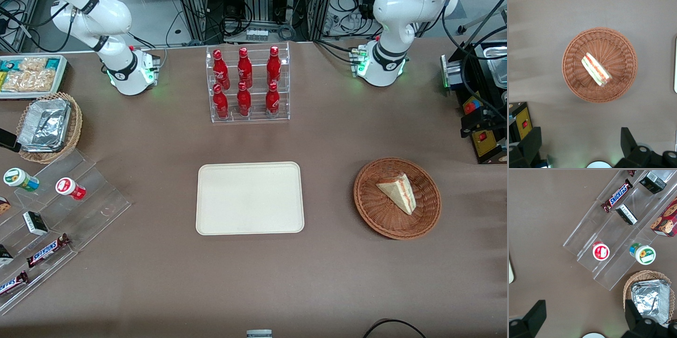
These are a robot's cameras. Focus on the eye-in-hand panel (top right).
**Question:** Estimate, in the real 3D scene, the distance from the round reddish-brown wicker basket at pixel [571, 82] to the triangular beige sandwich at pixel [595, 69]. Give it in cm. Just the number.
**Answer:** 13.0

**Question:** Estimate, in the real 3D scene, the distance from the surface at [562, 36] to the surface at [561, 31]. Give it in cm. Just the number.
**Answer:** 2.3

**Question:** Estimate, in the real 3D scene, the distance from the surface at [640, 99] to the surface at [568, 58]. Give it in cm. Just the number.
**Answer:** 36.4

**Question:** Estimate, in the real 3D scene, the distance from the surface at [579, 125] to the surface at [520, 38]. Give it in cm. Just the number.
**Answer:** 46.9

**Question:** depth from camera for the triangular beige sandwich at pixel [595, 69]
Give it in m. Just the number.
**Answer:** 0.488

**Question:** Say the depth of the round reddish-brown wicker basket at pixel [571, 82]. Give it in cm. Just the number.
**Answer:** 55.9

